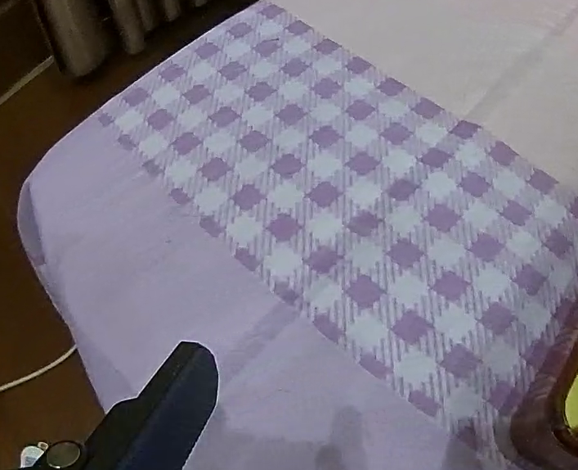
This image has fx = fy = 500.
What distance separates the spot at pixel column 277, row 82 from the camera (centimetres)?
28.4 cm
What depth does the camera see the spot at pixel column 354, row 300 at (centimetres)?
21.8 cm
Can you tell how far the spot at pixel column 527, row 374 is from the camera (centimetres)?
19.3 cm
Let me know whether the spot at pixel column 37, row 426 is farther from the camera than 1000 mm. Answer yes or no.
no
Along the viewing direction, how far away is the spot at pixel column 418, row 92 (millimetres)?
273 mm
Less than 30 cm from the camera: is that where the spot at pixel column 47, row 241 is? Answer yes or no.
yes
